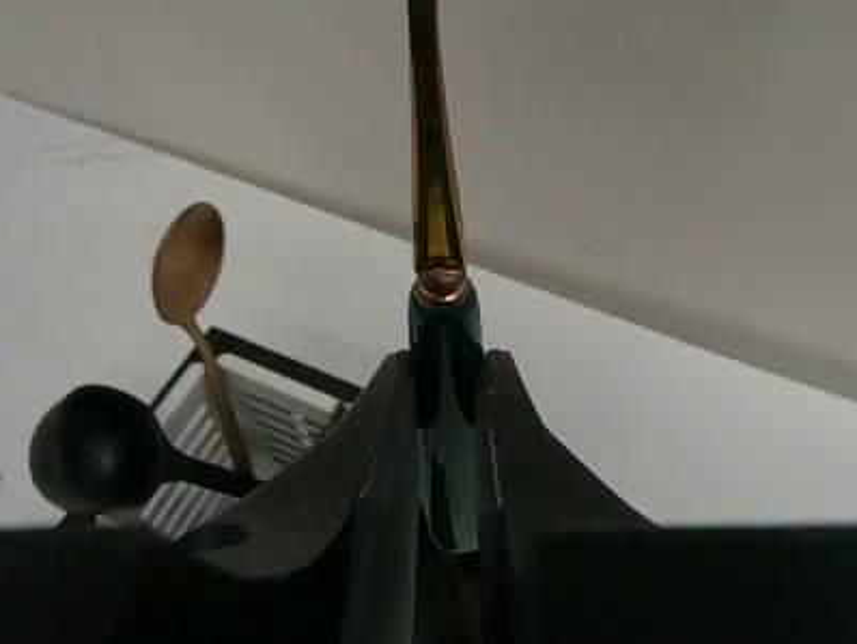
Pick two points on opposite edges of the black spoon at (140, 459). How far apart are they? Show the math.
True size ~ 3.9 cm
Endpoints: (133, 397), (146, 502)
Size in the image = sqrt((146 - 133)**2 + (502 - 397)**2) = 106 px
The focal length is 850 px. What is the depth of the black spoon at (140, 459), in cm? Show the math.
Distance = focal length * true size / size in the image = 850 * 3.9 / 106 = 31.3 cm
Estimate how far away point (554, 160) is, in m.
0.469
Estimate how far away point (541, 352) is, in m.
0.517
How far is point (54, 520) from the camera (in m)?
0.451
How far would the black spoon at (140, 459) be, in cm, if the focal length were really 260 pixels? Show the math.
Distance = focal length * true size / size in the image = 260 * 3.9 / 106 = 9.6 cm
